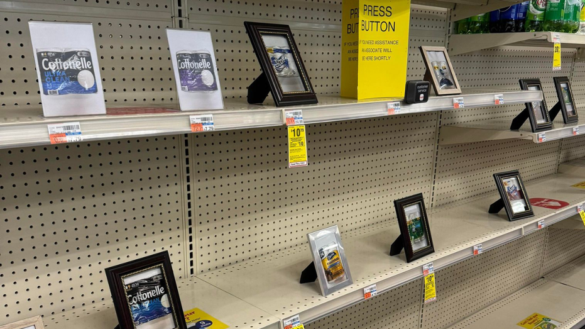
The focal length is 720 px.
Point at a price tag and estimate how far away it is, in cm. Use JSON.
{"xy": [297, 146], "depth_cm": 171.3}
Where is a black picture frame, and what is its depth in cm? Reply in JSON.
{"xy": [272, 72], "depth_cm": 172.2}
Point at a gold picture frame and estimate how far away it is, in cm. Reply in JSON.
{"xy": [440, 70], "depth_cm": 221.9}
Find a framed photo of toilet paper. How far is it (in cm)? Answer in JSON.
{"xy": [67, 68], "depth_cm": 143.5}
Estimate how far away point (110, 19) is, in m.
1.693
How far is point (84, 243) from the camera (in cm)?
174.5
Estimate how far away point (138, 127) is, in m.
1.455
